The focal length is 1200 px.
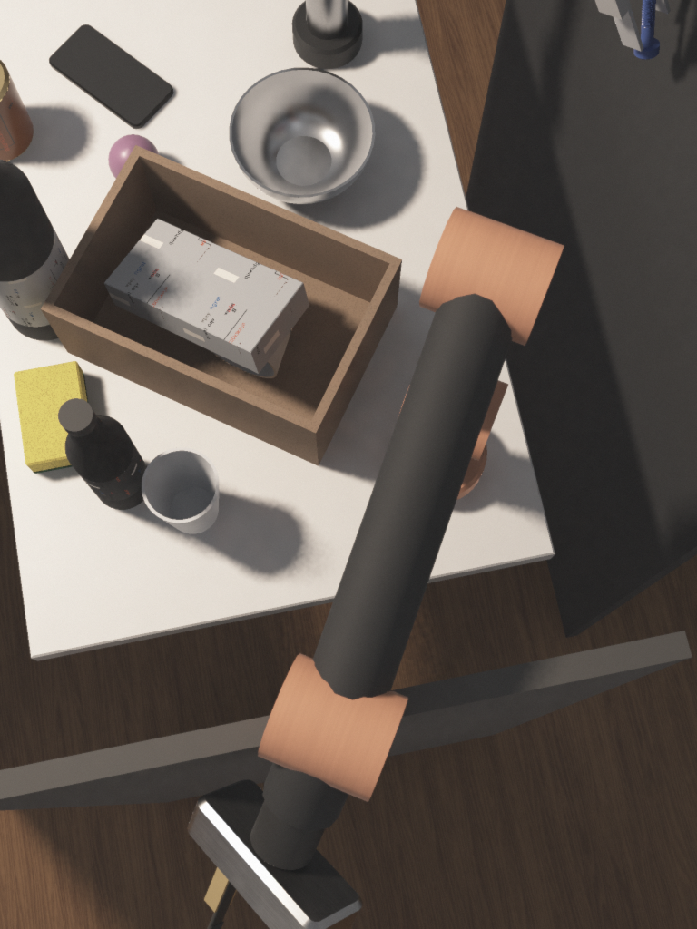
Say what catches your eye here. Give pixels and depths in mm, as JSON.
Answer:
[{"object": "bowl", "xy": [301, 134], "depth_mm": 1358}, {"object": "cup", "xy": [182, 489], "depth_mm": 1247}]

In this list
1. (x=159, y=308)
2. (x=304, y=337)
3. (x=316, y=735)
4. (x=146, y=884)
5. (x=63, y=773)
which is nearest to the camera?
(x=316, y=735)

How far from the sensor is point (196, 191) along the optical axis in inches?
48.84

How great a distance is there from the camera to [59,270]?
1.191 meters

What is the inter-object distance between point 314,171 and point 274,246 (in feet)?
0.408

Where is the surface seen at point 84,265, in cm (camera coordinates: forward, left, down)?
(120.9, 26.7, -20.1)

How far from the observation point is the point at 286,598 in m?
1.222

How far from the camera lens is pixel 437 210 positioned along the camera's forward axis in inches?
52.70

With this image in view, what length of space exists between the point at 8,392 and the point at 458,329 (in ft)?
2.077

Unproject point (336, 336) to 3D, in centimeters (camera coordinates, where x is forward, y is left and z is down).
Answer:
(129.5, 1.3, -13.9)

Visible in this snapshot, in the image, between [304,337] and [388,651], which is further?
[304,337]

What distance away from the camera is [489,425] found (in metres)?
1.051

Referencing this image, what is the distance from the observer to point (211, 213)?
127.5cm

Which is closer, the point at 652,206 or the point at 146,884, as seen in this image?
the point at 652,206

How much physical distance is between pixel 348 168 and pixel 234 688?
104.7cm

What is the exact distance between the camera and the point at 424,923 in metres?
1.971

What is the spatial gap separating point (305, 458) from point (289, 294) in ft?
0.597

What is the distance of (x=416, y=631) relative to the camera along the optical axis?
6.883 ft
